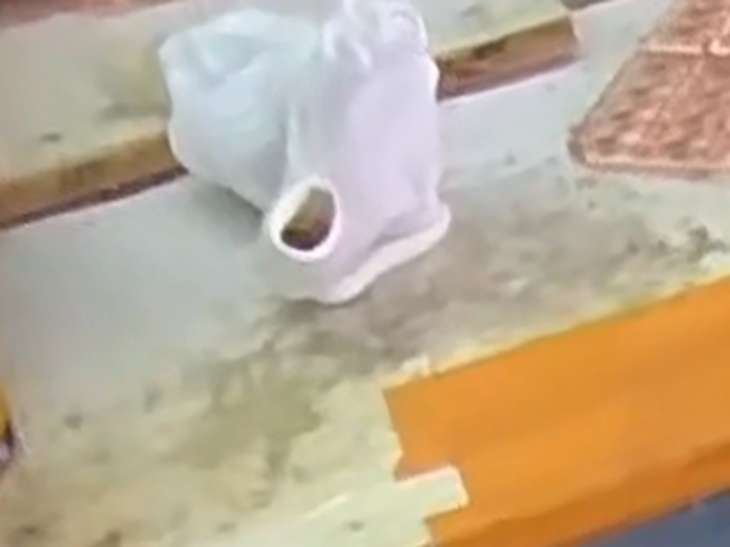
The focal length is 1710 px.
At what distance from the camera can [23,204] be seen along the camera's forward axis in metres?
0.637

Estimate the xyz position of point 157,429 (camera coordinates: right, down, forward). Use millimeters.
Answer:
(-62, 47, 521)

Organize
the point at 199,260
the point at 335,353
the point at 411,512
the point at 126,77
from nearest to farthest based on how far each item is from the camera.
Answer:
the point at 411,512, the point at 335,353, the point at 199,260, the point at 126,77

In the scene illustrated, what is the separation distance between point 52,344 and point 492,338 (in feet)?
0.461

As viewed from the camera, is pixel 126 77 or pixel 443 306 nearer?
pixel 443 306

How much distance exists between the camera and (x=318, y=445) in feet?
1.634

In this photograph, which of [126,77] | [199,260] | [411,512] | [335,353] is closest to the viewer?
[411,512]

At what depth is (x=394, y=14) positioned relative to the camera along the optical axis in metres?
0.558

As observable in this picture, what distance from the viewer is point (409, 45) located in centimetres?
55.5

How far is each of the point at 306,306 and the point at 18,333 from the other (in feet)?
0.299

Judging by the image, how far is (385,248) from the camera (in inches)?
22.14

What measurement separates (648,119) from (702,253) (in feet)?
0.275

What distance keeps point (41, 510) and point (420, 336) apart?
0.418 feet

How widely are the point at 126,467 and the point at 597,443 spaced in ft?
0.455

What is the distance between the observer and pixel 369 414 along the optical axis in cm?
50.6

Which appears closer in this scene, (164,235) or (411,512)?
(411,512)

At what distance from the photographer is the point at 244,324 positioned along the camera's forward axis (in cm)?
56.2

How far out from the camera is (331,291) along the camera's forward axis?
1.828 feet

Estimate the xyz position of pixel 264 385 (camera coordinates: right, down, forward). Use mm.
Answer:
(-31, 34, 529)

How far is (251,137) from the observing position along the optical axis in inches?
23.72

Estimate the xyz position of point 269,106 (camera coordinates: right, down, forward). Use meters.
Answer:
(-0.033, -0.058, 0.601)

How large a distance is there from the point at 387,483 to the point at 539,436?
0.152 ft
